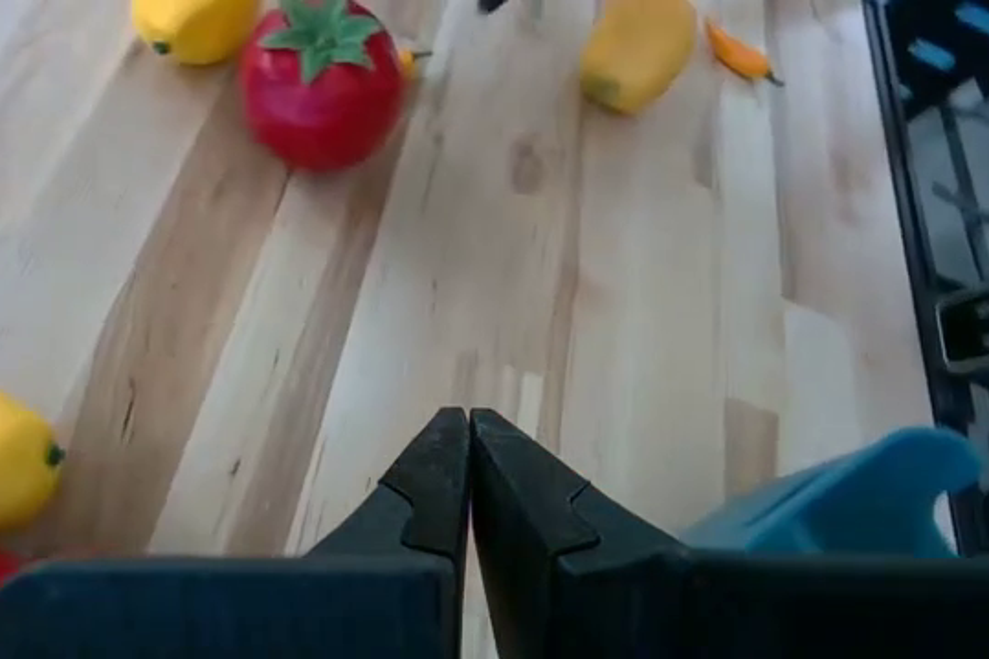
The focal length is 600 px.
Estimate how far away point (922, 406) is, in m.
0.316
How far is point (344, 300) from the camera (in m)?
0.249
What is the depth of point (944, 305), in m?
0.330
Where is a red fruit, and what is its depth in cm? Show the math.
Position in the image: (318, 67)
Edges: (243, 85), (402, 85)
Span in the image = 402 − 243 = 159 px
Actual span ≈ 6.1 cm
Depth = focal length × actual span ÷ span in the image = 600 × 6.1 ÷ 159 = 23.0 cm
